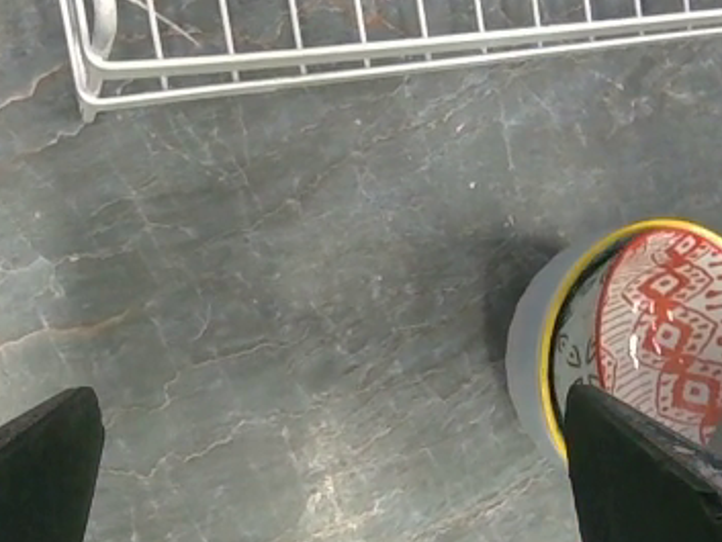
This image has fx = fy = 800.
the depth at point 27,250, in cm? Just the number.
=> 31
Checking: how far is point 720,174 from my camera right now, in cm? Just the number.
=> 43
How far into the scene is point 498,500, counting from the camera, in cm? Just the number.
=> 39
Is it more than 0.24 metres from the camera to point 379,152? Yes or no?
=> Yes
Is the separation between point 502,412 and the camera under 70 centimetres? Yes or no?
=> Yes
